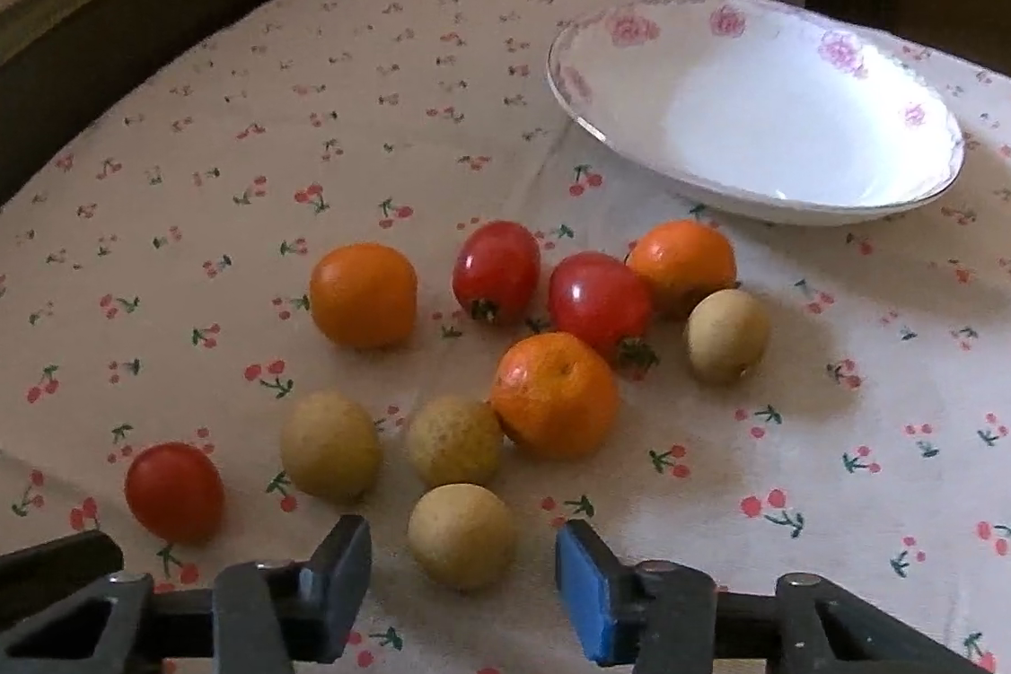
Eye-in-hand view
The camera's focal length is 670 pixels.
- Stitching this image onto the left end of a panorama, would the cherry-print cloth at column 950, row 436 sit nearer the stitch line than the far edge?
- Yes
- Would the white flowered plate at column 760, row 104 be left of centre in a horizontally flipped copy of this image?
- Yes
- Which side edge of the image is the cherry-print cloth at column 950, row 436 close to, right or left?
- Right
